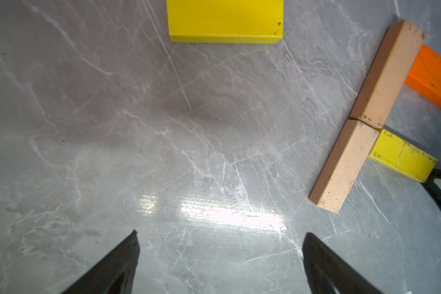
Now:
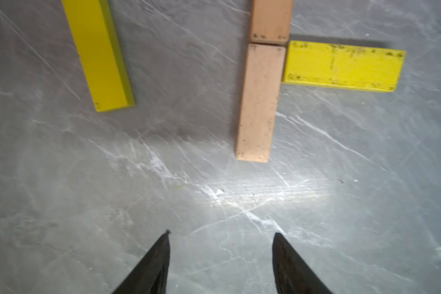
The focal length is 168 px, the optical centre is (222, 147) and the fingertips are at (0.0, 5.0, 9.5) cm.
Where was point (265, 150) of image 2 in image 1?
[340, 203]
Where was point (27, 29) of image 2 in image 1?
[164, 20]
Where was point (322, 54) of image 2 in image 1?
[397, 145]
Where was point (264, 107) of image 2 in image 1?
[351, 170]
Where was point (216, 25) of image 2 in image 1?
[332, 92]
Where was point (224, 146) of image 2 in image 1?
[302, 190]
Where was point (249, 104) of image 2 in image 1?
[342, 165]
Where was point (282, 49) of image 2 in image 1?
[377, 133]
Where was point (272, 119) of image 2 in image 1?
[352, 181]
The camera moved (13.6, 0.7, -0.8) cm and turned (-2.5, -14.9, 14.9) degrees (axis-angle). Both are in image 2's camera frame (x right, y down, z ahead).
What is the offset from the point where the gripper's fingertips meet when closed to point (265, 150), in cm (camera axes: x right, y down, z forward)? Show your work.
Same point in image 1: (340, 203)
Lens distortion: small
Corrected for the turn = (340, 203) rotated by (2.5, 14.9, -14.9) degrees = (434, 162)
Disparity in x = 434 - 265 = 169 px
Pixels from centre = 434 - 222 = 212 px
Depth = (focal length * move right - pixels from centre * move ahead) / disparity = (168 * 13.6 - 212 * (-0.8)) / 169 = (2284.8 - (-169.6)) / 169 = 2454.4 / 169 = 14.5 cm
Right of the camera = (x - centre x) * depth / focal length = (265 - 222) * 14.5 / 168 = 3.7 cm
Down from the camera = (y - centre y) * depth / focal length = (150 - 147) * 14.5 / 168 = 0.3 cm
From the fingertips = (right, down, depth) - fingertips = (3.7, 0.3, 14.5) - (0.0, 5.0, 9.5) = (3.7, -4.7, 5.0) cm
Would the fingertips close on that exact spot? no
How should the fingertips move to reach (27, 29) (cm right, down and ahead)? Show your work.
Same point in image 1: (164, 20)
Lens distortion: small
Corrected for the turn = (164, 20) rotated by (2.5, 14.9, -14.9) degrees = (179, 32)
Disparity in x = 179 - 27 = 152 px
Pixels from centre = 179 - 222 = -43 px
Depth = (focal length * move right - pixels from centre * move ahead) / disparity = (168 * 13.6 - (-43) * (-0.8)) / 152 = (2284.8 - 34.4) / 152 = 2250.4 / 152 = 14.8 cm
Right of the camera ~ -17.2 cm
Down from the camera ~ -9.8 cm
From the fingertips = (right, down, depth) - fingertips = (-17.2, -9.8, 14.8) - (0.0, 5.0, 9.5) = (-17.2, -14.8, 5.3) cm
Would the fingertips close on that exact spot? no
